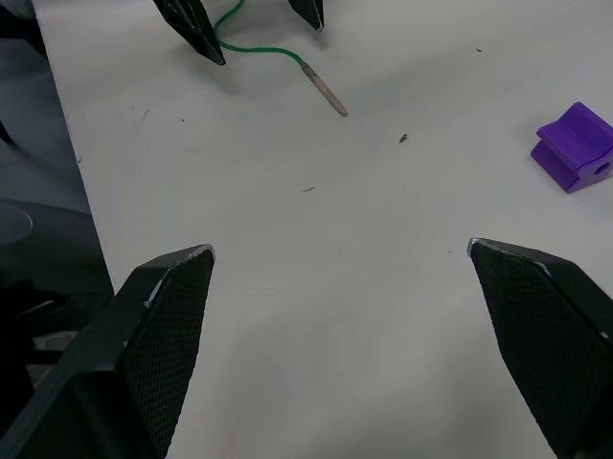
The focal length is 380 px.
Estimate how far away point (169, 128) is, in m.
0.22
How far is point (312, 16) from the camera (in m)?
0.24
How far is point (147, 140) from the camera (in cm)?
21.4
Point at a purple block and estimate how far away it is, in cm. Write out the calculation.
Location: (573, 150)
Edges: (552, 123), (606, 176)
Apparent span = sqrt((606 - 552)**2 + (176 - 123)**2) = 76 px
Physical span ~ 3.6 cm
Distance from the camera = focal length * physical span / apparent span = 380 * 3.6 / 76 = 18.0 cm
